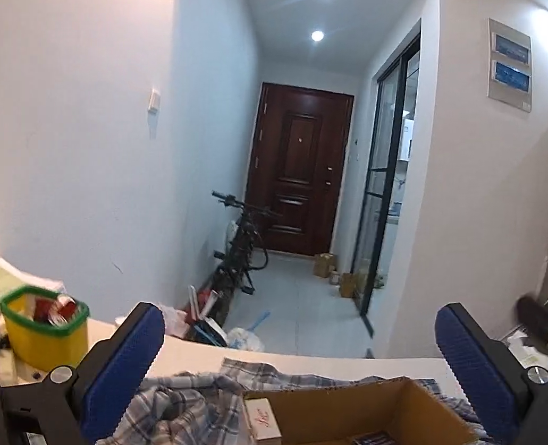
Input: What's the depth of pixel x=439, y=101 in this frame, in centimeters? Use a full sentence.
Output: Pixel x=439, y=101 sits 139.0 centimeters from the camera.
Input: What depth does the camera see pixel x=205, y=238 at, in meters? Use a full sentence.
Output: Looking through the camera, pixel x=205, y=238 is about 2.574 meters away.
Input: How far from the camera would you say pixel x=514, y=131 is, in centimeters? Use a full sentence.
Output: From the lens, pixel x=514, y=131 is about 136.7 centimeters away.
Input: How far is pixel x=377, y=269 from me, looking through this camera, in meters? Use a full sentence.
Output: The distance between the lens and pixel x=377, y=269 is 2.564 meters.
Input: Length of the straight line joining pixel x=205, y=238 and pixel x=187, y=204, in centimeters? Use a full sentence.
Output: The estimated distance from pixel x=187, y=204 to pixel x=205, y=238 is 64.4 centimeters.
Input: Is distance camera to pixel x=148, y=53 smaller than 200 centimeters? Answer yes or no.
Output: Yes
